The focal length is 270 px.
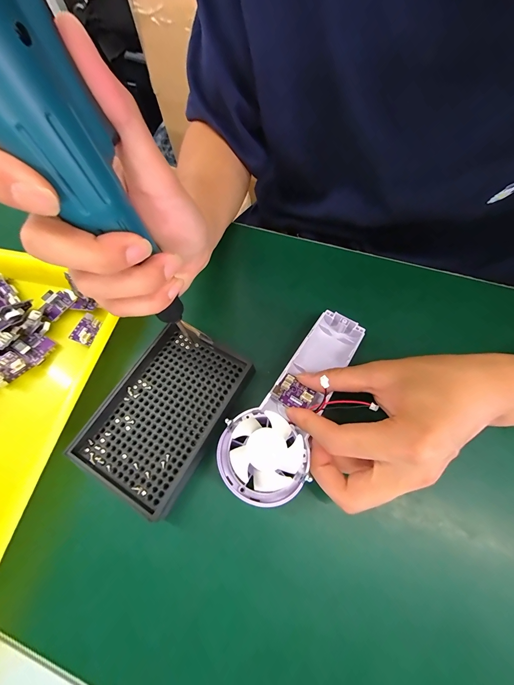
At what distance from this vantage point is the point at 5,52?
0.276ft

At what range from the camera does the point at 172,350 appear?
0.250 m

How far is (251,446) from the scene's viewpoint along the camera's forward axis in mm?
176

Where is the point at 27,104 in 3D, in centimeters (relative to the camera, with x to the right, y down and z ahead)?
(-7.9, -8.2, 9.4)

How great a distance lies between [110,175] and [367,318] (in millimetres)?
239

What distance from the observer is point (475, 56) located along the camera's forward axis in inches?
6.16

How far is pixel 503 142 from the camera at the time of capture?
0.183 m

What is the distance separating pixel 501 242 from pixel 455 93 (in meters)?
0.157

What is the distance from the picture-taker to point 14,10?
0.083 metres

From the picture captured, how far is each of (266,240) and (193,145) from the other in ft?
0.406

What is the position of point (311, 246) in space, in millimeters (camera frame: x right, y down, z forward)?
(63, -110, 313)

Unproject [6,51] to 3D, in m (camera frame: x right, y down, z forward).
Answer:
(-0.078, -0.090, 0.084)

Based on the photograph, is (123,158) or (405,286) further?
(405,286)

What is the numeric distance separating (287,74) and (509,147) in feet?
0.563

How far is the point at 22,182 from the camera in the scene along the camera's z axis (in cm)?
10.2

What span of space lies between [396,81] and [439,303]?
184mm

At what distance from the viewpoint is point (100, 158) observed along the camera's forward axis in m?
0.120

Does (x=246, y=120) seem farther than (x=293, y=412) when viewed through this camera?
Yes

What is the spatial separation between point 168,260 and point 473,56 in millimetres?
212

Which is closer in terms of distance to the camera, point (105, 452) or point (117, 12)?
point (105, 452)

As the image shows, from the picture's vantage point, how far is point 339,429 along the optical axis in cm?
16.9

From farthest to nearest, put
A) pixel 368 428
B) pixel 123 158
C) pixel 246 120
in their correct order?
1. pixel 246 120
2. pixel 368 428
3. pixel 123 158

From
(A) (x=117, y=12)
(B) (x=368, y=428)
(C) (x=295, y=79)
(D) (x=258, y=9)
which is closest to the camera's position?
(B) (x=368, y=428)
